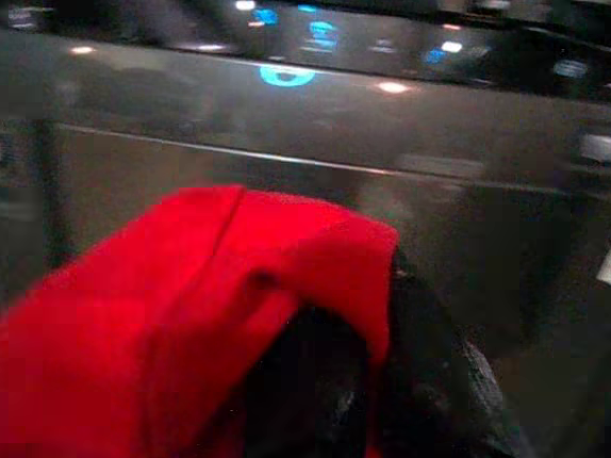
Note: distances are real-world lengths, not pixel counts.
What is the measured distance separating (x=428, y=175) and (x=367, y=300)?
7.49 inches

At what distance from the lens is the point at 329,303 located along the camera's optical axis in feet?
0.204

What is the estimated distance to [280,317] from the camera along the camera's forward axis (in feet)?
0.212

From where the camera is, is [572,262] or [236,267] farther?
[572,262]

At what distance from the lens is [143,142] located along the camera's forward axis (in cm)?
24.1

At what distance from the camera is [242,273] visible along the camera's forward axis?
0.209 feet

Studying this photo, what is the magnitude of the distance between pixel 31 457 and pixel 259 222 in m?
0.046

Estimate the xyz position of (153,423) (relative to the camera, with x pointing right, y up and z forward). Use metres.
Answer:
(-0.021, -0.027, 0.061)

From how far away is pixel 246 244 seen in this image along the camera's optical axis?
0.223ft

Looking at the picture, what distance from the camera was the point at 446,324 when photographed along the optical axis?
63 mm

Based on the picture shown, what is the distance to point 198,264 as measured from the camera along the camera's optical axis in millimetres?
67

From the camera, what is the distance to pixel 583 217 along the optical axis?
0.238 meters

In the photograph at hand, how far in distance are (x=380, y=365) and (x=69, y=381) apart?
45 mm

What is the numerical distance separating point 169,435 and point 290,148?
19.2cm

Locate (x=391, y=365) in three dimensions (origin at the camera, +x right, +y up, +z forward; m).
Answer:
(0.012, -0.019, 0.058)

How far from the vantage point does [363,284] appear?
0.063m

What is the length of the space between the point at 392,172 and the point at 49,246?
0.215m

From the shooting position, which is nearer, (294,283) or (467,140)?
(294,283)

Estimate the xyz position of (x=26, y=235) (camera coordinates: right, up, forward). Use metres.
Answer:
(-0.173, -0.004, 0.270)

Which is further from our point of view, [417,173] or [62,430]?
[417,173]
